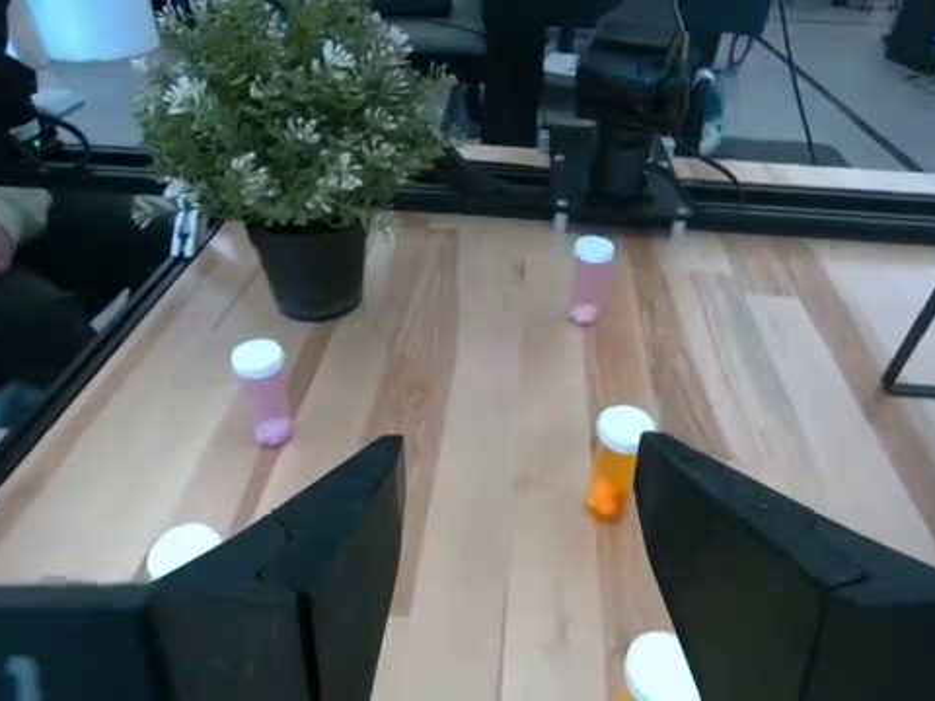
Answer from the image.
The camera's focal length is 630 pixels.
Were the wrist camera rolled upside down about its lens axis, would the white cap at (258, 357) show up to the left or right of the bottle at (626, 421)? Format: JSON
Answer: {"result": "right"}
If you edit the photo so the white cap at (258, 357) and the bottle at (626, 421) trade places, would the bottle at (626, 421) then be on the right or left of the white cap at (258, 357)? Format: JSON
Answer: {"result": "left"}
